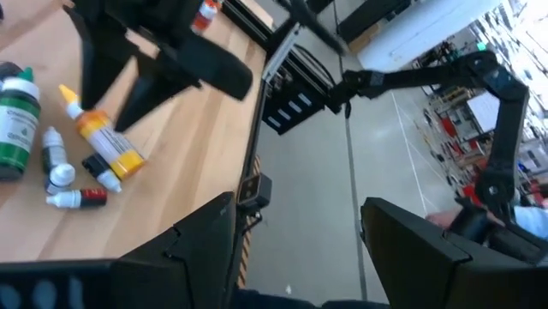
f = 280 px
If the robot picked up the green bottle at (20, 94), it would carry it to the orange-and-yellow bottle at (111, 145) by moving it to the right in the frame.
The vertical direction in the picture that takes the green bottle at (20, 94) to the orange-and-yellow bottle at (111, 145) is down.
